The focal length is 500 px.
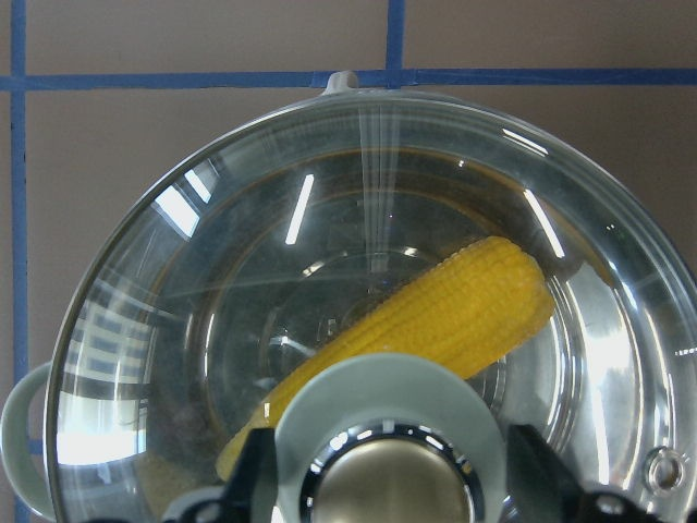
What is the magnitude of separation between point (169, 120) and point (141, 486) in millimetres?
215

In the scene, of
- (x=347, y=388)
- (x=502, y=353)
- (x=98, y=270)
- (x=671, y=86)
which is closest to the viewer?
(x=347, y=388)

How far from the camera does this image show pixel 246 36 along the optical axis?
313 mm

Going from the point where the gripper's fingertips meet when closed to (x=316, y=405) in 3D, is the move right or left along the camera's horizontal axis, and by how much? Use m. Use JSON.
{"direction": "left", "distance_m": 0.022}

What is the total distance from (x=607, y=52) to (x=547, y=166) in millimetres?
168

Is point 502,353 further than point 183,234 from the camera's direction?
Yes

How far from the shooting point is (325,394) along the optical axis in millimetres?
152

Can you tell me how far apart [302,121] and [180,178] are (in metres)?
0.051

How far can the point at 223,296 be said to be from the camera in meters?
0.244

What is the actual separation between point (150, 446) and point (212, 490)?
11.4cm

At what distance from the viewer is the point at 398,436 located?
141mm

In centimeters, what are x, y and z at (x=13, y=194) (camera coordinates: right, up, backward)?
(-22.2, 4.1, -32.5)

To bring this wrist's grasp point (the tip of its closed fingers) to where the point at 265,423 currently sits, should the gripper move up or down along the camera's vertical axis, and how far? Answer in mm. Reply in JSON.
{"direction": "down", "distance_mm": 22}

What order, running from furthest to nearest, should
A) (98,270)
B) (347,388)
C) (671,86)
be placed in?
(671,86)
(98,270)
(347,388)

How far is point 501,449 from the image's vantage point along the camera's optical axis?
15.2 cm

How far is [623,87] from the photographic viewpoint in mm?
303

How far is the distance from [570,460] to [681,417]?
0.059 m

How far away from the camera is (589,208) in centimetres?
18.7

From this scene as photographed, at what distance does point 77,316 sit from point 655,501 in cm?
22.7

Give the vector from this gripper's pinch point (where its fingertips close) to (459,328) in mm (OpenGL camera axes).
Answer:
(35, 29, -62)

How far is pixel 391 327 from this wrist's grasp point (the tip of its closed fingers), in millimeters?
80

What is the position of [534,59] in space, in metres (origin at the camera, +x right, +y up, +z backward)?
(0.109, 0.121, -0.305)

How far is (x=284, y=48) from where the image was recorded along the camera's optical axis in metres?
0.312

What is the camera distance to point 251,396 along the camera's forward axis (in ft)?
0.854

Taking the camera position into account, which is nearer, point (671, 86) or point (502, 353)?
point (502, 353)

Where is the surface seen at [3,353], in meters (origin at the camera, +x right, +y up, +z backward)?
(-0.231, -0.063, -0.328)
